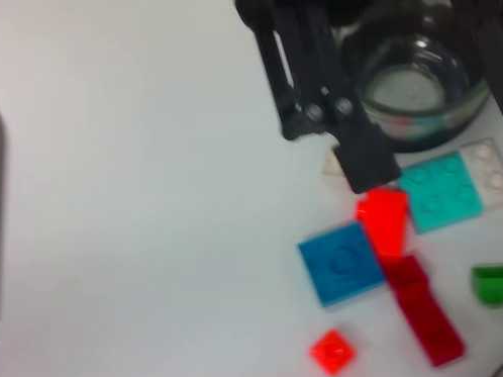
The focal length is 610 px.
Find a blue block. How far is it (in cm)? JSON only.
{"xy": [339, 260], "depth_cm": 28.2}
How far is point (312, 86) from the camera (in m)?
0.19
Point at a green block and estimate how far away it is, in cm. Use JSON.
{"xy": [497, 285], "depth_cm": 26.6}
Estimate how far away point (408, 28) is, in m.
0.29
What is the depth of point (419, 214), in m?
0.28
